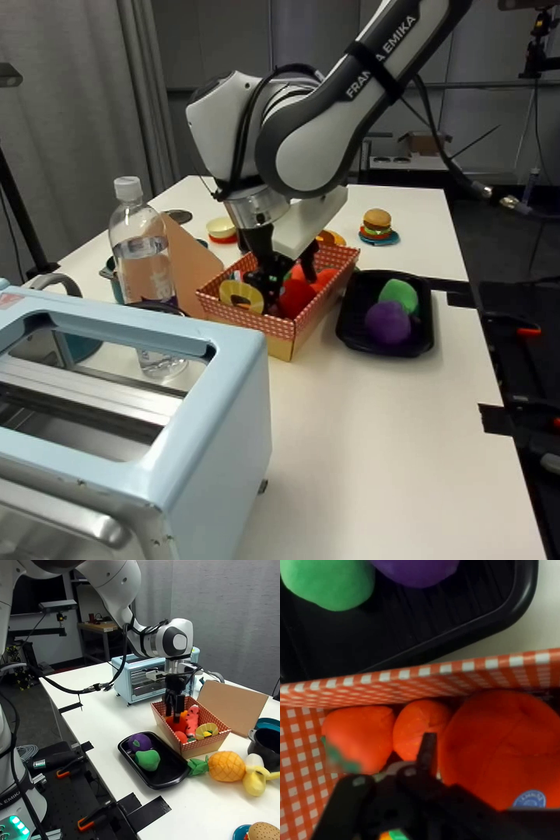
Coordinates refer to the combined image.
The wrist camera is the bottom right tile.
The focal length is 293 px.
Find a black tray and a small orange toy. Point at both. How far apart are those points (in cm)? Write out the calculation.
Black tray: at (393, 635), depth ≈ 24.6 cm
Small orange toy: at (418, 727), depth ≈ 19.1 cm
Offset across the image ≈ 7.8 cm
Depth offset = 24.6 - 19.1 = 5.5 cm
Distance = √(offset across the image² + depth offset²) = √(7.8² + 5.5²) = 9.5 cm
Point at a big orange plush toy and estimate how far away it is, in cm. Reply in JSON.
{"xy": [509, 751], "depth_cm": 15.5}
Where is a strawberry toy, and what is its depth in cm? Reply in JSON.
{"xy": [361, 732], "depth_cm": 20.5}
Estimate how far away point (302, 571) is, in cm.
18.6
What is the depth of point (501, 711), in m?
0.162
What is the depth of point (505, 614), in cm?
17.9
